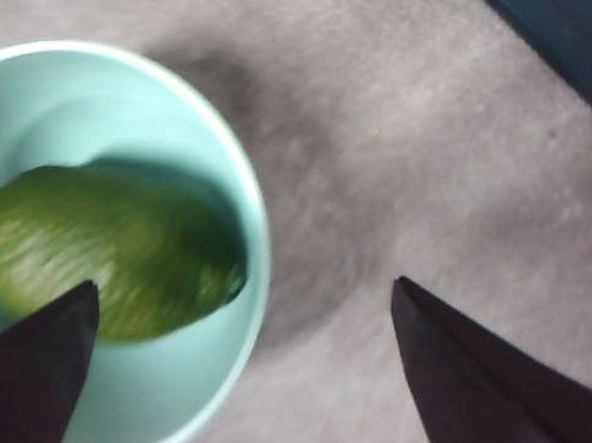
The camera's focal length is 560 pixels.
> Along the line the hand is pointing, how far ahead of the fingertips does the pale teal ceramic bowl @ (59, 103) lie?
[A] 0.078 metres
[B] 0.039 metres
[A] 0.078 metres
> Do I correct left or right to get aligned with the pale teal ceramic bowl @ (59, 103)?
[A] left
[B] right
[A] left
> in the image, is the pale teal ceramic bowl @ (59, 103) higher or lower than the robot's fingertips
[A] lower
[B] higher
[B] higher
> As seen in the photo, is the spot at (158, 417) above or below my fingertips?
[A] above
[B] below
[B] below
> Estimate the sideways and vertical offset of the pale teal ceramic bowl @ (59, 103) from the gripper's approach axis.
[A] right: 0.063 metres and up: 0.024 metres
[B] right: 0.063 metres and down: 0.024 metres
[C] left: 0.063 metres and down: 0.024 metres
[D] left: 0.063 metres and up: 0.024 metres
[D] left: 0.063 metres and up: 0.024 metres
